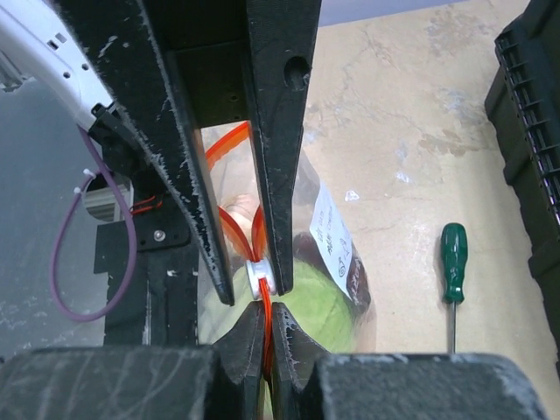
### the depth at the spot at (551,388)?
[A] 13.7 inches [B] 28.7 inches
A

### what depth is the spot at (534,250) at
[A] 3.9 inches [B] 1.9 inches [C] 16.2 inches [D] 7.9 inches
C

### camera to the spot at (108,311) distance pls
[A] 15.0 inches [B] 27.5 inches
A

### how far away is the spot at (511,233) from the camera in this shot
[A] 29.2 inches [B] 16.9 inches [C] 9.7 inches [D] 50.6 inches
B

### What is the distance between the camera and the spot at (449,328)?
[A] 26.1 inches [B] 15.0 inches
B

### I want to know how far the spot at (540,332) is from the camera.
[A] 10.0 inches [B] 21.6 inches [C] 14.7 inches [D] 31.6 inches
C

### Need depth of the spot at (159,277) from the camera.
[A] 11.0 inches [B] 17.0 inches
B

